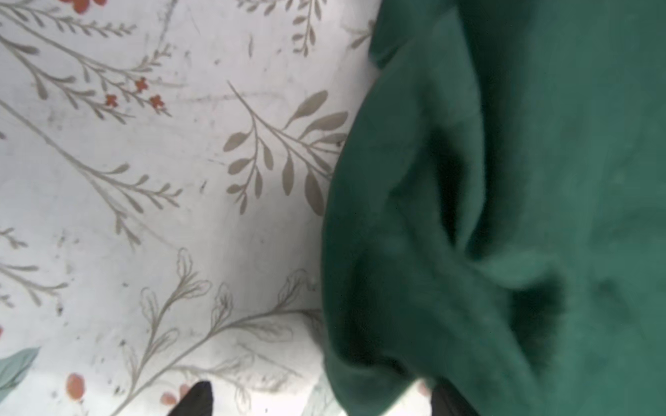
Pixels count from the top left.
camera-to-point <77, 49> distance (millimeters) = 101
camera-to-point <153, 309> distance (millimeters) = 108
camera-to-point <9, 176> distance (millimeters) = 99
camera-to-point <626, 300> distance (millimeters) = 126
camera-to-point <324, 158> distance (millimeters) = 115
